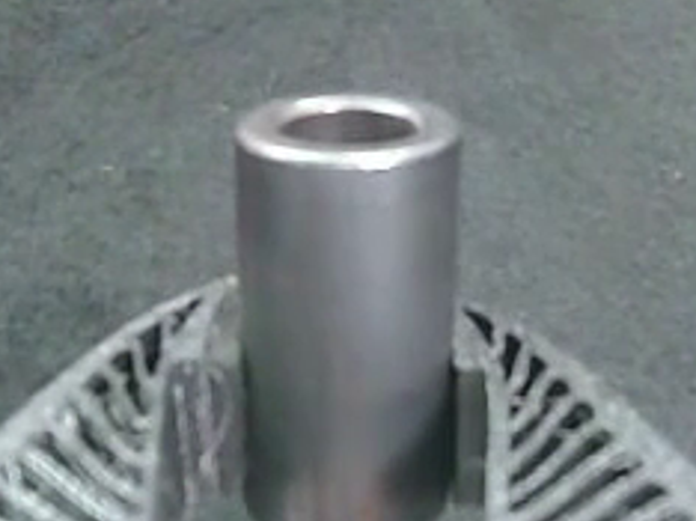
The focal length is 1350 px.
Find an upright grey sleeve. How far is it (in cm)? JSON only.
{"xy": [346, 305], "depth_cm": 11.1}
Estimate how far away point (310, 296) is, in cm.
11.1
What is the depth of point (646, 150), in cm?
20.4
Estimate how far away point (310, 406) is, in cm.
11.4
